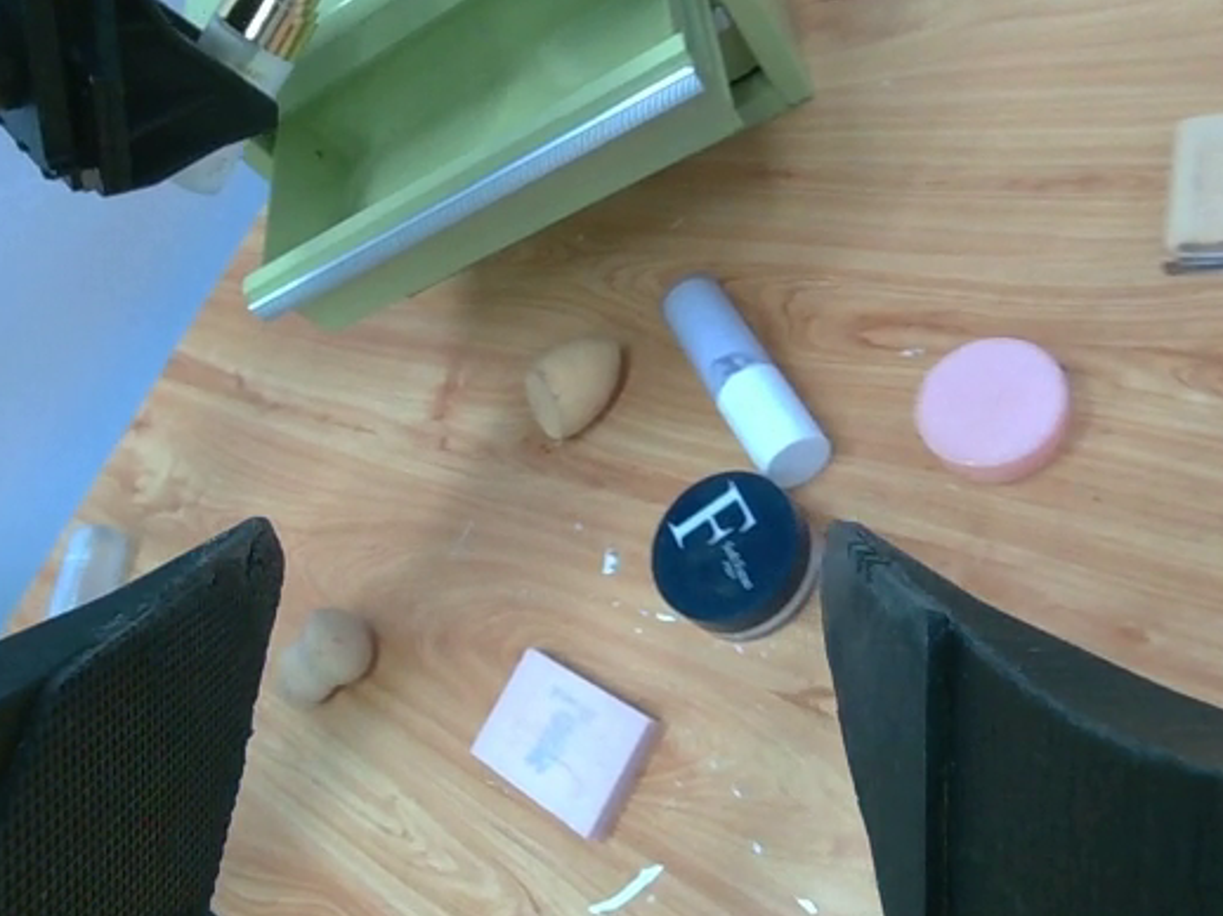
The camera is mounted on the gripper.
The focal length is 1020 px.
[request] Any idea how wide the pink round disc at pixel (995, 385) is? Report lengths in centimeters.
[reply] 5.3 cm
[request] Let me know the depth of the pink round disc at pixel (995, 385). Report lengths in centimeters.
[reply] 37.7 cm
